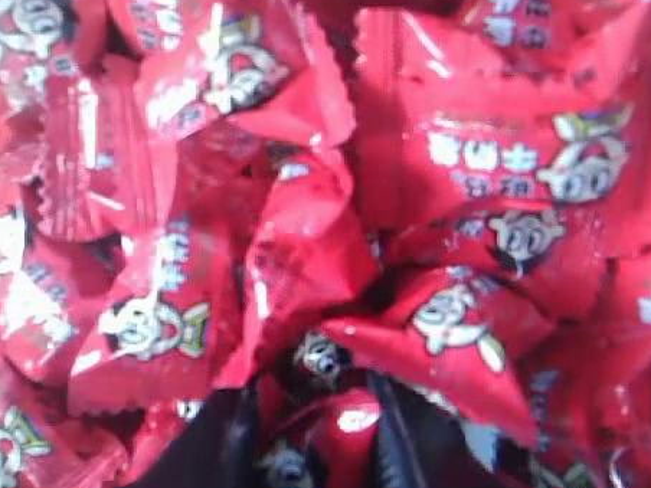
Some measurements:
1. Can the camera see the red candies right now? (Y/N)
Y
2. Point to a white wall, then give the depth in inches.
I can't answer that: there isn't a white wall in the photo.
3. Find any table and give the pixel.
I'd need a view that shows the table, and this one doesn't.
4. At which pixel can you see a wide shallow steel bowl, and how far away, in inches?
I don't see a wide shallow steel bowl.
